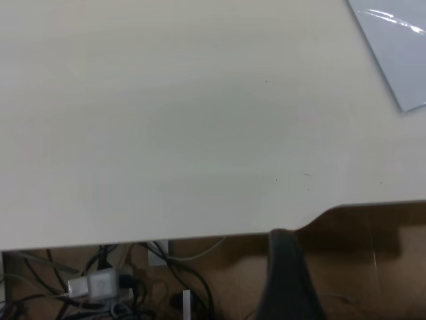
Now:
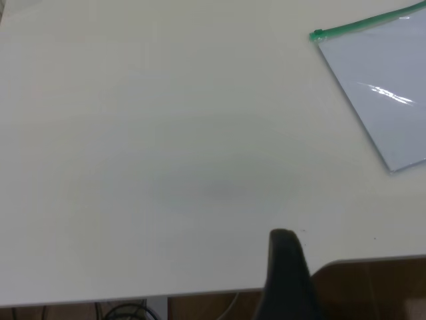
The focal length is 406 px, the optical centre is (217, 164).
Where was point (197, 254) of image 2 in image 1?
[198, 199]
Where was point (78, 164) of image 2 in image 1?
[70, 104]
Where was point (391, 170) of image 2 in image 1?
[402, 110]
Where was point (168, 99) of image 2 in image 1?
[164, 30]
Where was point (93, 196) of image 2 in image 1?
[88, 138]
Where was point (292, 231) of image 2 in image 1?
[296, 176]
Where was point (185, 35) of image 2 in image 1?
out of view
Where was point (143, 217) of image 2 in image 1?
[141, 160]
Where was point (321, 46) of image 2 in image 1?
out of view
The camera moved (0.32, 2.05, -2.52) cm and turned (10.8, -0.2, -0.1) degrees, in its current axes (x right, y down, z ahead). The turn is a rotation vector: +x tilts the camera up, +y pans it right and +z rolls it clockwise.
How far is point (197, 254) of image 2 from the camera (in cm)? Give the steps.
Same point in image 1: (198, 199)
Lens distortion: small
With the camera's turn undone = (198, 199) rotated by (-10.8, 0.2, 0.1) degrees = (199, 278)
Shift in y = 278 - 254 = 24 px
Pixels from centre = 278 - 164 = 114 px
Depth = (focal length · move down - pixels from centre · move ahead) / shift = (406 · 2.05 - 114 · (-2.52)) / 24 = (832.3 - (-287.28)) / 24 = 1119.58 / 24 = 46.6 cm
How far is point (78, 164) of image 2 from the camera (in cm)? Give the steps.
Same point in image 1: (70, 104)
Lens distortion: small
With the camera's turn undone = (70, 104) rotated by (-10.8, 0.2, 0.1) degrees = (73, 181)
Shift in y = 181 - 164 = 17 px
Pixels from centre = 181 - 164 = 17 px
Depth = (focal length · move down - pixels from centre · move ahead) / shift = (406 · 2.05 - 17 · (-2.52)) / 17 = (832.3 - (-42.84)) / 17 = 875.14 / 17 = 51.5 cm
